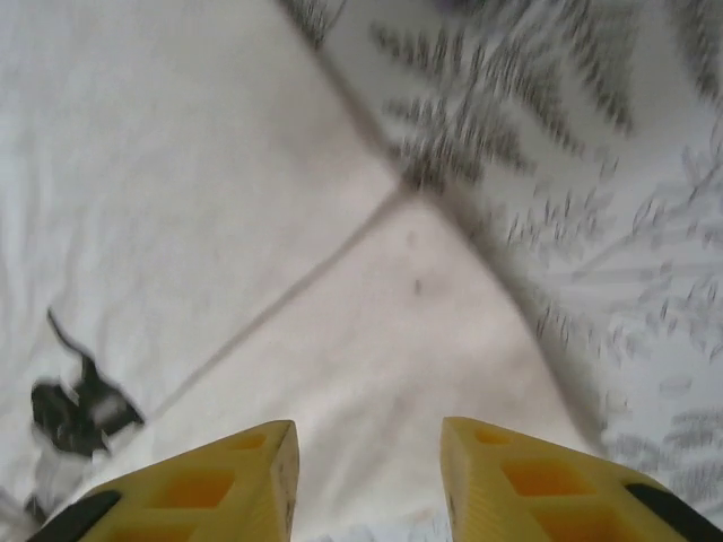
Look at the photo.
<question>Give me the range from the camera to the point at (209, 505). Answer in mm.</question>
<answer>About 72 millimeters.</answer>
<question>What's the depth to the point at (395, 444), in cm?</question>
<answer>About 17.7 centimeters.</answer>
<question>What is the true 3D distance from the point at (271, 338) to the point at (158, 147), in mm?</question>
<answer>About 87 millimeters.</answer>
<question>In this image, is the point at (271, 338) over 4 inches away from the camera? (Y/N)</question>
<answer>Y.</answer>
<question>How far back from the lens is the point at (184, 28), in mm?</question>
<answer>About 147 millimeters.</answer>
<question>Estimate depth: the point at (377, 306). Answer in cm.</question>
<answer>About 15.7 centimeters.</answer>
